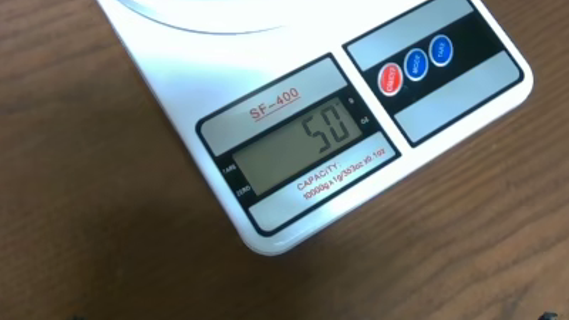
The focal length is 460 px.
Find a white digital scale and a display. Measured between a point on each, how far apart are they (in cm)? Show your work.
White digital scale: pixel (326, 76), depth ~ 19.7 cm
Display: pixel (317, 132), depth ~ 19.1 cm
Gap in the image plane ~ 2.5 cm
Depth gap = 19.7 - 19.1 = 0.6 cm
Distance = sqrt(gap in the image plane**2 + depth gap**2) = sqrt(2.5**2 + 0.6**2) = 2.6 cm
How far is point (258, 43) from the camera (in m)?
0.198
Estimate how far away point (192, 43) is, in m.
0.196
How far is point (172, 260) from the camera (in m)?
0.188
